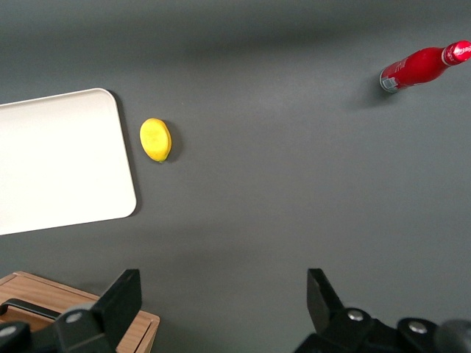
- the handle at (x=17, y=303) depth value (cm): 50.8
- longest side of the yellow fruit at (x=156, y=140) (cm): 8.3
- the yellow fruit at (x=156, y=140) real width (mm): 57
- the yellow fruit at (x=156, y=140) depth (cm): 54.7
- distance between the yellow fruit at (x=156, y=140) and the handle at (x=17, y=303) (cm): 38.7
